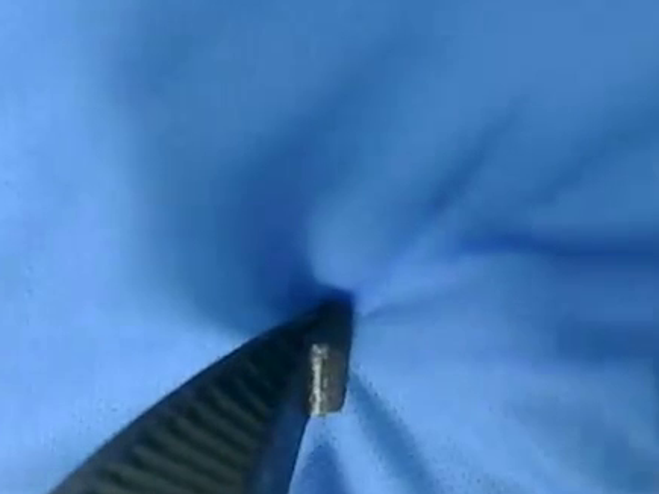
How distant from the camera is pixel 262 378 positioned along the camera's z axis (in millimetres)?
112

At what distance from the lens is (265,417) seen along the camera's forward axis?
0.339ft

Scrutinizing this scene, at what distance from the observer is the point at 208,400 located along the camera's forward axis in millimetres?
104

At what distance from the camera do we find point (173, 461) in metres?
0.092

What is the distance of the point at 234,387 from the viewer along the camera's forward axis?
108mm
